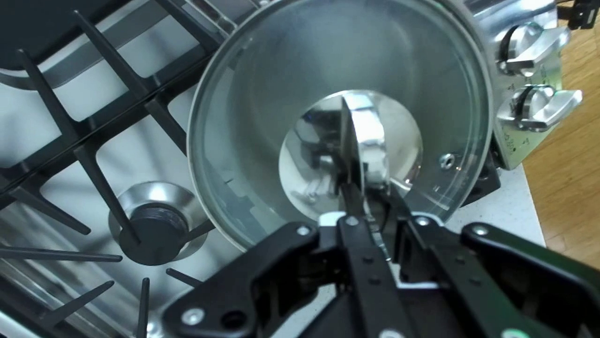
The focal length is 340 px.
<question>If you stretched a string from point (491, 146) straight to point (528, 165), how long would it be in mm?</question>
<answer>1491 millimetres</answer>
<question>I'd like the distance from the camera to point (471, 98). Use mm.</question>
<answer>197 millimetres</answer>
<question>How far do you reckon point (471, 98) is from point (402, 234) in mm?</question>
<answer>112 millimetres</answer>
<question>Can you tell how far point (491, 146) is from the camera in mm?</question>
<answer>380 millimetres</answer>
<question>please estimate depth for point (326, 226)
Use mm.</question>
<answer>132 millimetres</answer>
<question>Out of point (528, 165) and point (520, 257), which is closer in?</question>
<answer>point (520, 257)</answer>
